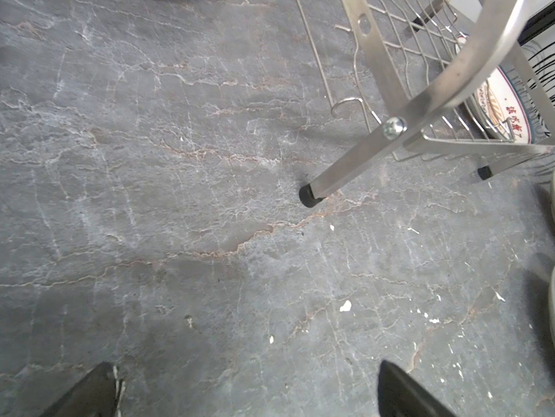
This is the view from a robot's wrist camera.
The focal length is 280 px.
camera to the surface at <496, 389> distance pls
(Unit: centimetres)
26.5

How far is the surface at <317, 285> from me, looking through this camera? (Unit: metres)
0.194

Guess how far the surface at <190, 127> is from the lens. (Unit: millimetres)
180

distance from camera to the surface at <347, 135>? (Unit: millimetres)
270

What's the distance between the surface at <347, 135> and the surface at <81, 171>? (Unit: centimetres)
21.6

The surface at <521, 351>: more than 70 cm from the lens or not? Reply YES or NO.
NO

